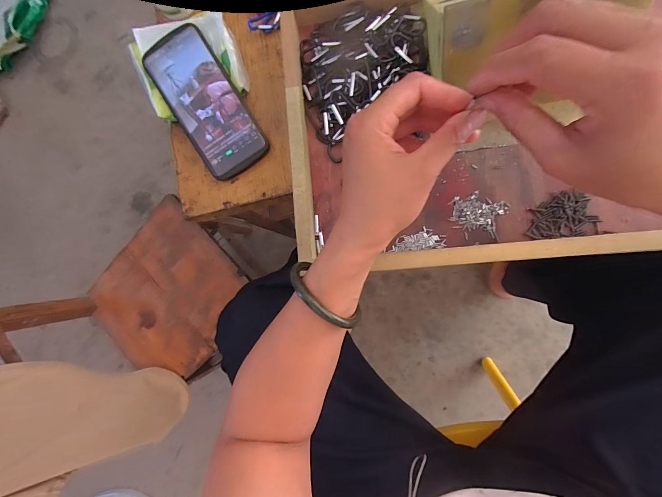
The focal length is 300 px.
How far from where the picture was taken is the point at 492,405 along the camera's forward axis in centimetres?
75.2

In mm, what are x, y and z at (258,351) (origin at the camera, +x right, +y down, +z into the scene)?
(-64, 90, 265)

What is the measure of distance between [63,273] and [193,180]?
0.91 meters

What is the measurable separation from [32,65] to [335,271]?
1.58 meters

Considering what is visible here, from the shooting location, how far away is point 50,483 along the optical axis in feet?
1.29

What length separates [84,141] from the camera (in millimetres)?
1003

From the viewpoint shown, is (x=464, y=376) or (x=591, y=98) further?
(x=464, y=376)

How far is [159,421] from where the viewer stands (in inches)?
20.84

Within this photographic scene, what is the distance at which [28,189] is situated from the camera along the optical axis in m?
0.99

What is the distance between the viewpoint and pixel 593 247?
25.1 cm

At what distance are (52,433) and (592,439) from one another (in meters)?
0.69

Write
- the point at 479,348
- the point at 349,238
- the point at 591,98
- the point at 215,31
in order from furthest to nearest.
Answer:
the point at 479,348, the point at 215,31, the point at 349,238, the point at 591,98

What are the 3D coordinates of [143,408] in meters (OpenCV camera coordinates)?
(-0.320, 0.274, 0.514)

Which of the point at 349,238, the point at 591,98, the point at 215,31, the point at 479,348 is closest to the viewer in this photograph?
the point at 591,98

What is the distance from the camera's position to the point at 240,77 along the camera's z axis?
350mm

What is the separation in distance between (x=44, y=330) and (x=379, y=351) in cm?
103.9

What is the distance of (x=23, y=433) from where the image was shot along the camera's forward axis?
15.66 inches

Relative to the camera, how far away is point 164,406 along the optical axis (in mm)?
543

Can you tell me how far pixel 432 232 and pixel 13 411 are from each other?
1.939ft

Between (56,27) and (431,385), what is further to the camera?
(56,27)

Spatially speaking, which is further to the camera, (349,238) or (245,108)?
(245,108)

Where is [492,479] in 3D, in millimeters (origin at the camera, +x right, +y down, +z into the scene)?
(230, 328, 426)

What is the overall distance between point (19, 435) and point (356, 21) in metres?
0.66
